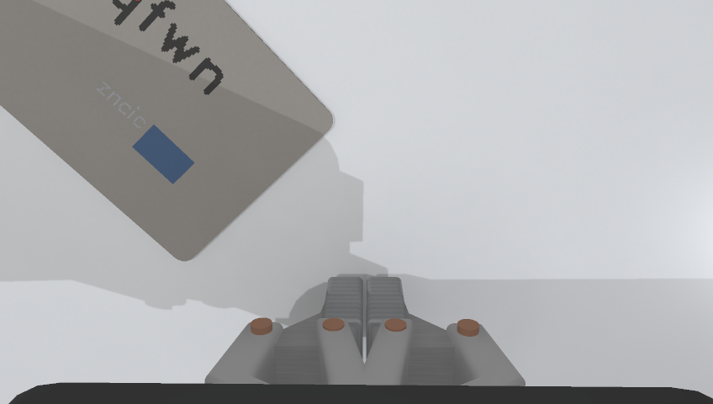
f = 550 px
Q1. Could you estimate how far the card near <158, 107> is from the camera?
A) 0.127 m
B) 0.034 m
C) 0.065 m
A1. A)

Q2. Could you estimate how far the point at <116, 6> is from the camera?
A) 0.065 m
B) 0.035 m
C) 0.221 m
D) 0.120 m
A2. D)

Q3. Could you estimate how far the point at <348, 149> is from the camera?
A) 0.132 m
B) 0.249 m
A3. A)

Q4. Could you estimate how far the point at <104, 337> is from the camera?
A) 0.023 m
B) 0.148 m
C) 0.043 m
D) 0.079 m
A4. B)

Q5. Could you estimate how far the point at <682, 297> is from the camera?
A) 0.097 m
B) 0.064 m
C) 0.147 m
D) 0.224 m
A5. C)

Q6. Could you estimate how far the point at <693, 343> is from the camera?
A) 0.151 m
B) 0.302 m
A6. A)

